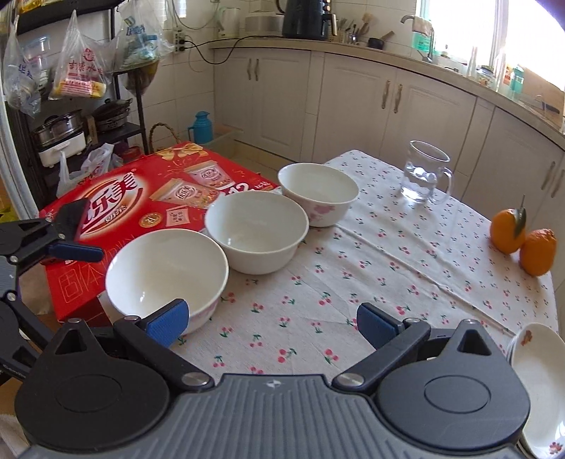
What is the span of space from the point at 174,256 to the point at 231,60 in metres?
1.650

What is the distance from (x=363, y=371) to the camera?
0.061m

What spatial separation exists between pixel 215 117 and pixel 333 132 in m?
0.956

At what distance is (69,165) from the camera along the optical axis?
83.2cm

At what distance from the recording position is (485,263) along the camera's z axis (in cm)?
32.6

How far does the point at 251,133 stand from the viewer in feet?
5.405

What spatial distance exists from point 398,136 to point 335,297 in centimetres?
107.7

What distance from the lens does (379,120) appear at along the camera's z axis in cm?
106.8

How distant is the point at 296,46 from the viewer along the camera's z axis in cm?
107.2

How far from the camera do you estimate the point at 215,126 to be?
1.761m

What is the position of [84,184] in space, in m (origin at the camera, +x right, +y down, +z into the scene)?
(-0.415, -0.127, 0.458)

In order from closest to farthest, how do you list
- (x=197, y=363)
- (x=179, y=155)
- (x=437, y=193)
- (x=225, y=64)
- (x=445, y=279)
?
(x=197, y=363), (x=445, y=279), (x=437, y=193), (x=179, y=155), (x=225, y=64)

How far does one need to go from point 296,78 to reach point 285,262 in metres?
1.303

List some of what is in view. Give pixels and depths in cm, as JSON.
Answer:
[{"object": "cherry-print tablecloth", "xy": [371, 275], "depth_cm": 29.7}]

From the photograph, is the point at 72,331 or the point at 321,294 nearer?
the point at 72,331

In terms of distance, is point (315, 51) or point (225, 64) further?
point (225, 64)

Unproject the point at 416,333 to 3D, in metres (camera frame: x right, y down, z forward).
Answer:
(0.051, 0.033, 0.080)

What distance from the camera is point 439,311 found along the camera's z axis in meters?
0.259
